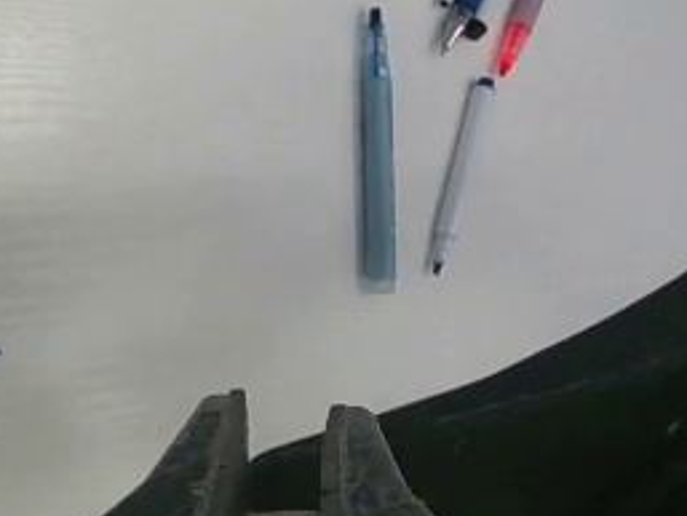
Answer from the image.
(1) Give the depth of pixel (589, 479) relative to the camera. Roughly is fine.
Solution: 18 cm
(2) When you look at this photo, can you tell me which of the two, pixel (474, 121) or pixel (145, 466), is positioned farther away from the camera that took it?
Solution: pixel (474, 121)
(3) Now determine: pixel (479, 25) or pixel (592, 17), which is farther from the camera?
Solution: pixel (592, 17)
